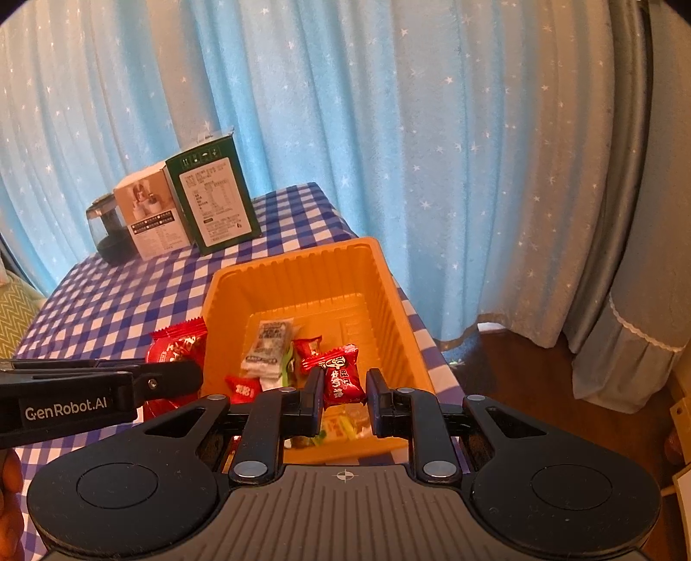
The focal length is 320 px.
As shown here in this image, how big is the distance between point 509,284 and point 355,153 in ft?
2.457

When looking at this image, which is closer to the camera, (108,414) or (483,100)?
(108,414)

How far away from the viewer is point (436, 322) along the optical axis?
1.137 m

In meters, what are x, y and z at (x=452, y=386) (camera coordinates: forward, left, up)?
(0.286, -0.103, -0.085)

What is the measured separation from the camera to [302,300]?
0.420 m

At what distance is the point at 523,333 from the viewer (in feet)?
3.909

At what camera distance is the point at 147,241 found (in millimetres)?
612

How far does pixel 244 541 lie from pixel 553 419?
124.4 cm

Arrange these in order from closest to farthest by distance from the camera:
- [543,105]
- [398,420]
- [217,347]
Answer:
1. [398,420]
2. [217,347]
3. [543,105]

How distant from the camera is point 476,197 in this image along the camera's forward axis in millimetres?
850

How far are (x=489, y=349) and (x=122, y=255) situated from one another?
130.4cm

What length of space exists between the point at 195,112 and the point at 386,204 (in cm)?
57.8

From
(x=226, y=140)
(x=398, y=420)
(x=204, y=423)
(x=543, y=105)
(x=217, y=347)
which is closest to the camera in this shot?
(x=204, y=423)

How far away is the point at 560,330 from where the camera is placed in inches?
41.95

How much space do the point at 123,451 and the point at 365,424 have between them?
0.238m

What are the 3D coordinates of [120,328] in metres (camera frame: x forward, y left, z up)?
(0.448, 0.374, -0.052)

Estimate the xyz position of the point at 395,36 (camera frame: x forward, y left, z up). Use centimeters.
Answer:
(57.8, -12.6, 62.5)

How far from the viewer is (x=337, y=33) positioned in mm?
610

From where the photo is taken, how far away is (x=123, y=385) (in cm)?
9.0

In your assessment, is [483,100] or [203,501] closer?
[203,501]

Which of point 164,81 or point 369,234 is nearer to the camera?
point 164,81

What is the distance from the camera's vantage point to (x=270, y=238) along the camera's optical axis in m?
0.582

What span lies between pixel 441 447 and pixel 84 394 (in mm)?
102
